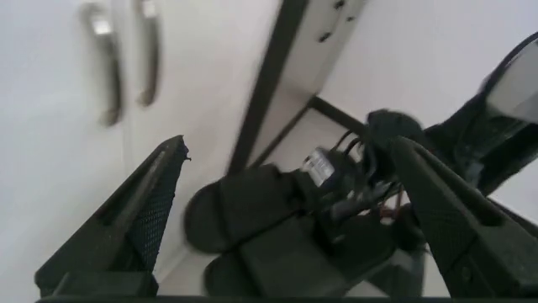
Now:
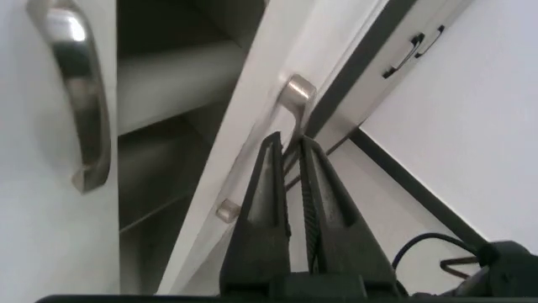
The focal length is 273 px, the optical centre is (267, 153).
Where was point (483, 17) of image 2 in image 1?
out of view
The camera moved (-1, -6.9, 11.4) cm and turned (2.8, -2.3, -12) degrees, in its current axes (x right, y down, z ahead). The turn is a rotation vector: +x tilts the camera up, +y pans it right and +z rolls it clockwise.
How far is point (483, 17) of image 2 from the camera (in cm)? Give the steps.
In image 1: out of view, so can't triangulate
Estimated depth ≈ 69.7 cm
